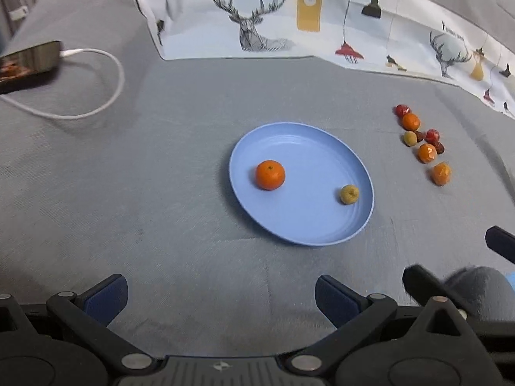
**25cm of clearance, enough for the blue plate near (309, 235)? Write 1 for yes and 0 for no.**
1

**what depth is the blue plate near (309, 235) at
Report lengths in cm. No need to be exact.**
33cm

